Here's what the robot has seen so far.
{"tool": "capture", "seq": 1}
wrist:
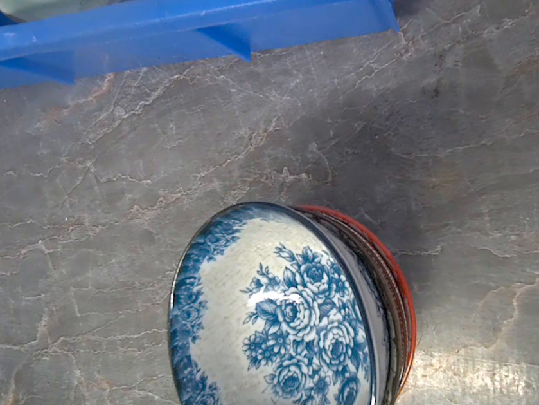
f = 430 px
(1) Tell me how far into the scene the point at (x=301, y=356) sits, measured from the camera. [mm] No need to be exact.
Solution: The camera is 230 mm from the point at (x=301, y=356).
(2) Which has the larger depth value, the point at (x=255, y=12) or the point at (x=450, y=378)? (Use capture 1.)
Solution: The point at (x=450, y=378) is the farther one.
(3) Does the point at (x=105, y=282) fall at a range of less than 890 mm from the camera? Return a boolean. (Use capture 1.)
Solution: True
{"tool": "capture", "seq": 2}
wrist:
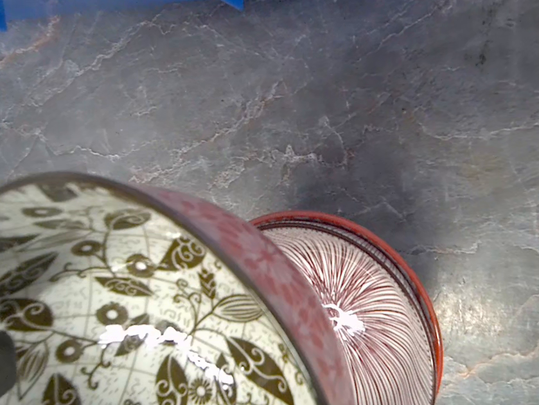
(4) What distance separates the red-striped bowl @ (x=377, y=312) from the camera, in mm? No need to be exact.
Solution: Estimated at 162 mm.
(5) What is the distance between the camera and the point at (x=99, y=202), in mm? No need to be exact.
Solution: The camera is 109 mm from the point at (x=99, y=202).
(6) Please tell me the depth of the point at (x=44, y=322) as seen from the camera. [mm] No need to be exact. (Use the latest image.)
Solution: I'd estimate 142 mm.
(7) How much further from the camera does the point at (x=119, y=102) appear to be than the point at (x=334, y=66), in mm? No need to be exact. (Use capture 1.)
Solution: It's 78 mm farther away.
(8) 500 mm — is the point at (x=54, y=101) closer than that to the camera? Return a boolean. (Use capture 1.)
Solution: True
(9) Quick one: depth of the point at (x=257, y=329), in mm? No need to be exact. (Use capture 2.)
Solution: Estimated at 138 mm.
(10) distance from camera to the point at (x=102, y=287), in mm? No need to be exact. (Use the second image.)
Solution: It's roughly 146 mm from the lens.
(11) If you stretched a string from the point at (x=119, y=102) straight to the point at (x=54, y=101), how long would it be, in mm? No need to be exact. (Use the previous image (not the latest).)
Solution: 66 mm or so.
